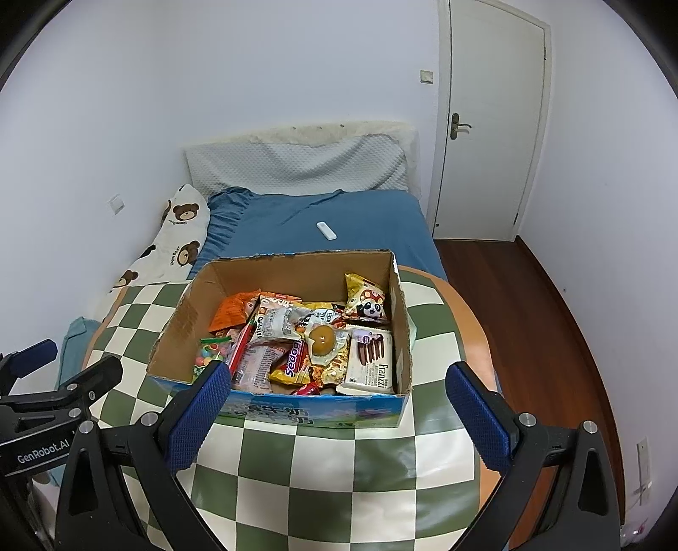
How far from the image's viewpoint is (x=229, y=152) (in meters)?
1.423

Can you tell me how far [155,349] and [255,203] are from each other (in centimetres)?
138.0

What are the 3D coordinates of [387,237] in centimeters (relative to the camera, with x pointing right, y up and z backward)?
(23.8, 23.7, -121.2)

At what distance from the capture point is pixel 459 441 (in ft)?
0.851

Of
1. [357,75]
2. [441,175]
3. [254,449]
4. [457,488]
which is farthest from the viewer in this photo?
[441,175]

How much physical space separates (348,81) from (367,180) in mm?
658

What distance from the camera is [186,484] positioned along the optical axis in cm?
25.4

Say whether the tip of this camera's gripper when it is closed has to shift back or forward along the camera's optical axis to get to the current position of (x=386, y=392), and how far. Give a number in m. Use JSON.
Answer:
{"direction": "forward", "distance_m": 0.184}

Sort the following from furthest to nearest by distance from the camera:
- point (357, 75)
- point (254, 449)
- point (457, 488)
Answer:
point (357, 75)
point (254, 449)
point (457, 488)

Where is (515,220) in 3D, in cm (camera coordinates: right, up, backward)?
(150.3, 56.3, -177.1)

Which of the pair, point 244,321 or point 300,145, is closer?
point 244,321

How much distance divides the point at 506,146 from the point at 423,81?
2.458 ft

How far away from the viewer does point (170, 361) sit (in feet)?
1.044

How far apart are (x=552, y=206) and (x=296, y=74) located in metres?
1.929

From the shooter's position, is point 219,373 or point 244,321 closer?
point 219,373

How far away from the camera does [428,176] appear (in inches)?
63.08

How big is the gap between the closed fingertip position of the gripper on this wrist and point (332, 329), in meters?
0.232

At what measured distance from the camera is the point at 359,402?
23.5 cm

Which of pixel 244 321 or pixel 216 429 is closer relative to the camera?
pixel 216 429

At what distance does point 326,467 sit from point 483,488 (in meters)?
0.205

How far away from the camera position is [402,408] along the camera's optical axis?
249mm

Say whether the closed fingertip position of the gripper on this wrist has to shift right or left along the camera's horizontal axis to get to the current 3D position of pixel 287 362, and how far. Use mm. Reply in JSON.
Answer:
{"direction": "left", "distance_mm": 73}

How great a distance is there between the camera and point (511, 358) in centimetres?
115.4

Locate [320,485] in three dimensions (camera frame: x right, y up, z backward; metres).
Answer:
(-0.020, -0.247, -0.257)

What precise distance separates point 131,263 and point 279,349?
120.3cm

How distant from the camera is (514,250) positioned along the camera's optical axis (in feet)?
5.975

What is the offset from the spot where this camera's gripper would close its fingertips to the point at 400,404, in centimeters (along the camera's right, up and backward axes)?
(6.3, -8.1, -10.9)
